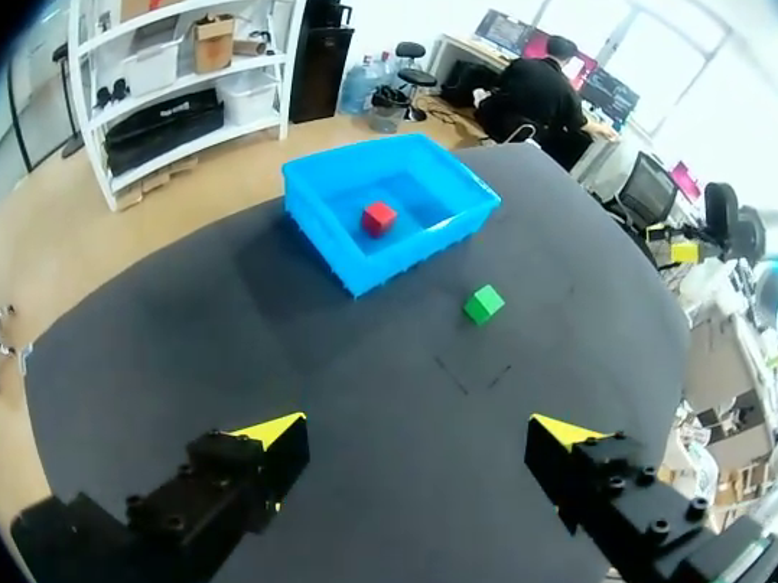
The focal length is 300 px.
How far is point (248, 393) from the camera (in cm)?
23.6
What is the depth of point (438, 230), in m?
0.30
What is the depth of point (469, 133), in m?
2.15
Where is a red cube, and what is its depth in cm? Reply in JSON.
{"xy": [378, 218], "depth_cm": 33.7}
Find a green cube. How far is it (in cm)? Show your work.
Pixel: (484, 302)
Edges: (469, 317), (497, 291)
Span in pixels = √((497 − 469)² + (317 − 291)²) = 38 px
Real span ≈ 4.3 cm
Depth = focal length × real span / span in pixels = 300 × 4.3 / 38 = 33.9 cm
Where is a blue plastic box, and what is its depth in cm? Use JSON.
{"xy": [439, 199], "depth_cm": 43.6}
